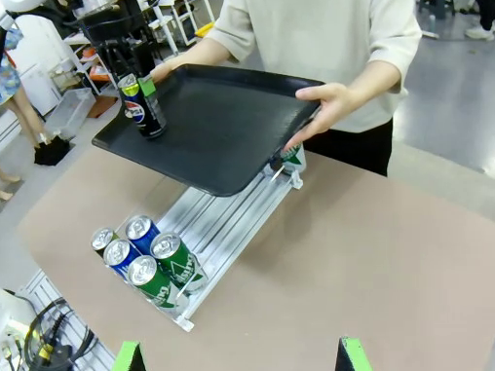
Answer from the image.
What's the grasp width for the green can at (x=145, y=276), in inches? Roughly is fine. around 2 inches
What's the camera depth reading for the green can at (x=145, y=276), in inches? Roughly is fine. around 21 inches
What's the distance to the dark tray at (x=232, y=117) from the camera position, in inches? Roughly is fine. around 24 inches
